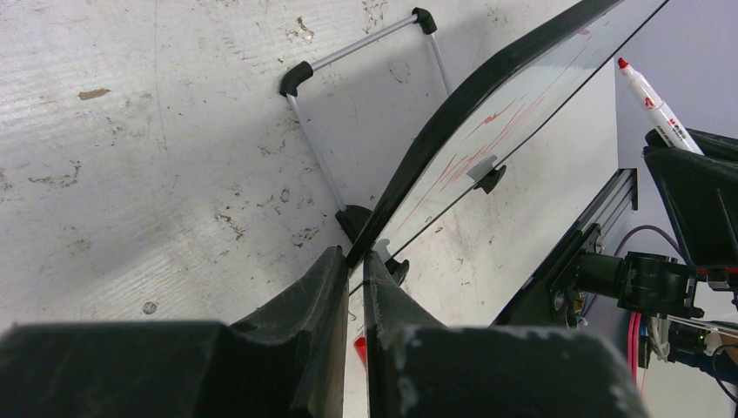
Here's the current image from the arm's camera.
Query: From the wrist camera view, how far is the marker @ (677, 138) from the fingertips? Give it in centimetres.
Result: 18.9
